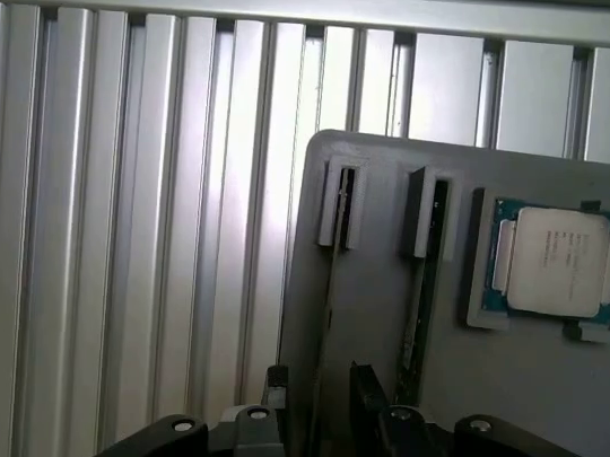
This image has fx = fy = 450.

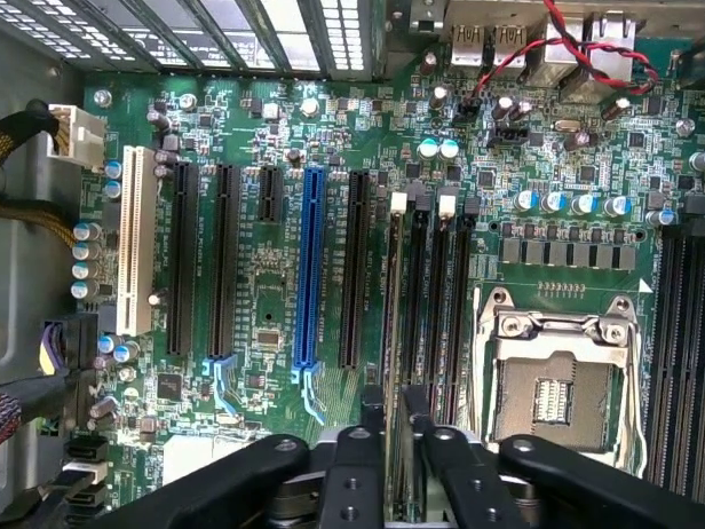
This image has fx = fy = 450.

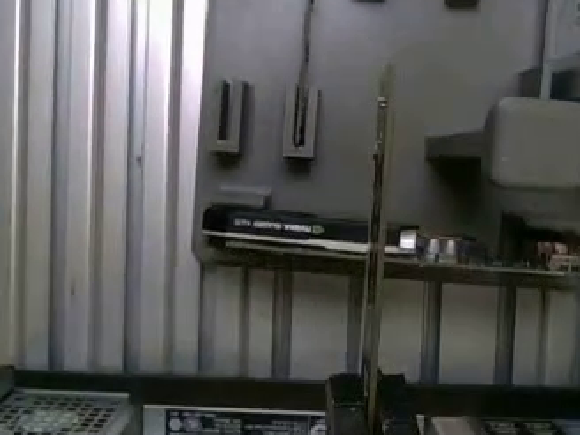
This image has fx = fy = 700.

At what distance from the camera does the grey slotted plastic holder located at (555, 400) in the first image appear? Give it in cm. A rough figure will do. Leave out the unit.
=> 19
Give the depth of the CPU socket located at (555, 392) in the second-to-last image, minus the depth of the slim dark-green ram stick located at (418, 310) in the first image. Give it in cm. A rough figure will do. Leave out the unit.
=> 3
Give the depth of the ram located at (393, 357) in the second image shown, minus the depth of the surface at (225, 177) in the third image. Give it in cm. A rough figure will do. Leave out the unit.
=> -15
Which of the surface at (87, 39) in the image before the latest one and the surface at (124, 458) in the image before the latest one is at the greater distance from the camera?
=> surface at (124, 458) in the image before the latest one
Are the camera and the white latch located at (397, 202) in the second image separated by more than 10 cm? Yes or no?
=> Yes.
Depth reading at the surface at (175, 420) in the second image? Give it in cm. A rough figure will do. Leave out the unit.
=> 22
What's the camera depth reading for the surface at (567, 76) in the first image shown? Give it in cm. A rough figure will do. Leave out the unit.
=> 20
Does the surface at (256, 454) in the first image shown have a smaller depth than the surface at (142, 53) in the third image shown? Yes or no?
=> Yes.
